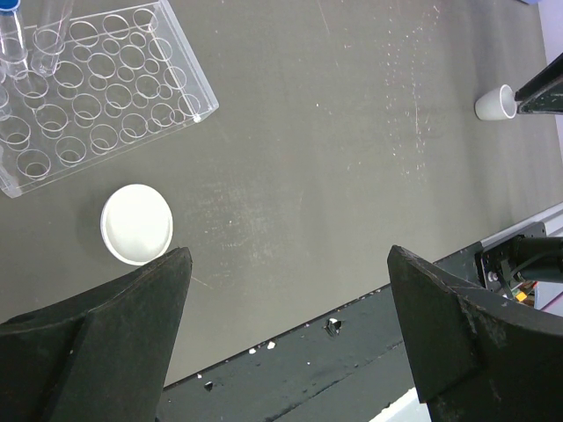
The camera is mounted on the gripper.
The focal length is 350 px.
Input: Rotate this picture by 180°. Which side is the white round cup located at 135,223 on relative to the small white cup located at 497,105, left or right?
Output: right
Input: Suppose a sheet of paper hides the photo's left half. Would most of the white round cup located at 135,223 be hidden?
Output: yes
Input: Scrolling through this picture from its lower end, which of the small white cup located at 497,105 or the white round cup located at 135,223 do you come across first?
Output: the white round cup
